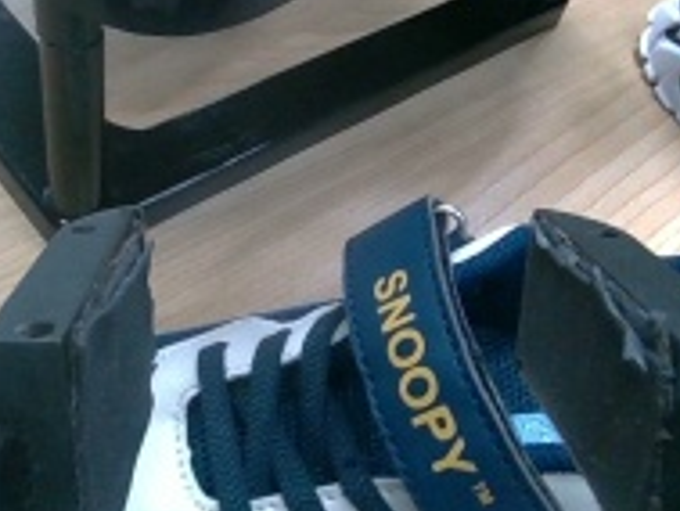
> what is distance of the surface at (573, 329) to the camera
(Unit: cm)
10.0 cm.
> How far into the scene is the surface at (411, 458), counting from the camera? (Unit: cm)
13.6 cm.
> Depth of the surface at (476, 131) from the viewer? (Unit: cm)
32.0 cm.
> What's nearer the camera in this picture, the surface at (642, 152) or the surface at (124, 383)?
The surface at (124, 383).
